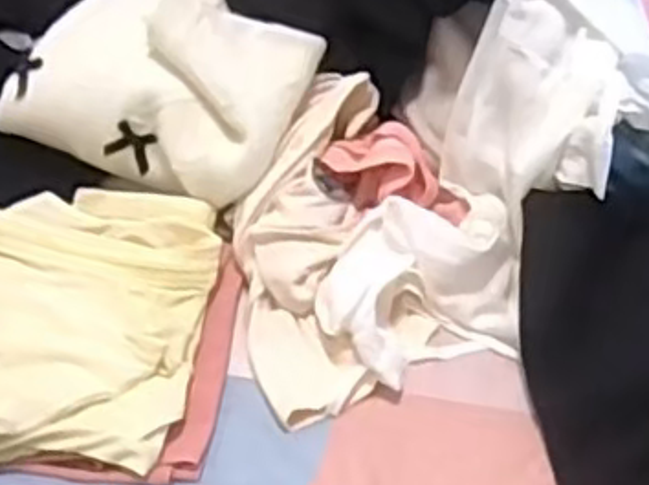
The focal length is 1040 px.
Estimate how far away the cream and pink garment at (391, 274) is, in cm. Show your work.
Edge pixels: (326, 74), (326, 418)
Real size ≈ 29.3 cm
Size in pixels = 418 - 74 = 344 px
Depth = focal length · real size / size in pixels = 1040 · 29.3 / 344 = 88.6 cm
